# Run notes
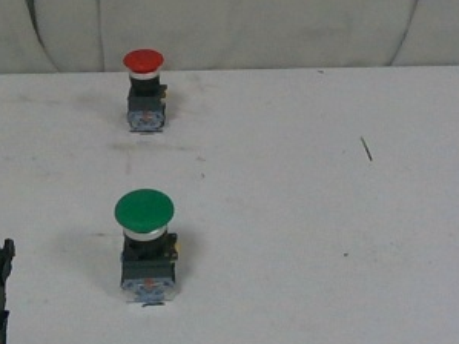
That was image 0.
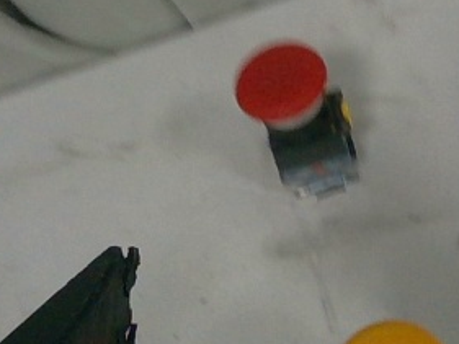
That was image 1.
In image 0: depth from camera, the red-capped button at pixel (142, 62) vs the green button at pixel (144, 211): farther
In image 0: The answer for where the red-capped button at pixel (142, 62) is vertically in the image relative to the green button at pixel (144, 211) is up.
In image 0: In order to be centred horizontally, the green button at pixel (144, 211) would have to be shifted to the right.
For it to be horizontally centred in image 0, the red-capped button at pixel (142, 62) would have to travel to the right.
